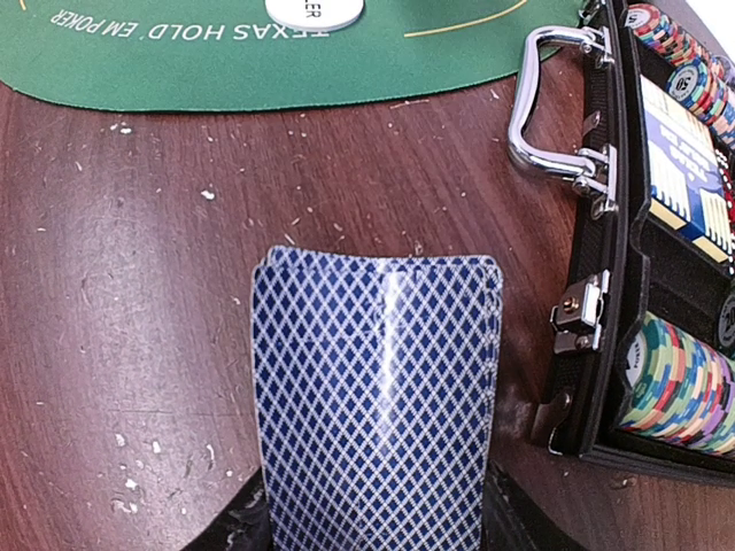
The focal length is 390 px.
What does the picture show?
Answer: A wooden table with a green poker mat, an open black case of poker chips and some blue-patterned playing cards.
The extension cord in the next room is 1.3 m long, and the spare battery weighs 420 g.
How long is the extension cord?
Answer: The extension cord is 1.3 m long.
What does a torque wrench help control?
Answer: How tightly a bolt is turned
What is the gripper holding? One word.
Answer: Cards
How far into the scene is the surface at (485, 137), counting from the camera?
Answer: About 15.3 cm.
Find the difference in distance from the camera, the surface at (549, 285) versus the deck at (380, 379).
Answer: About 5.7 cm.
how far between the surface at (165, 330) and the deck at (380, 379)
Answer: About 7.5 cm.
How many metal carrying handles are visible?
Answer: Just one
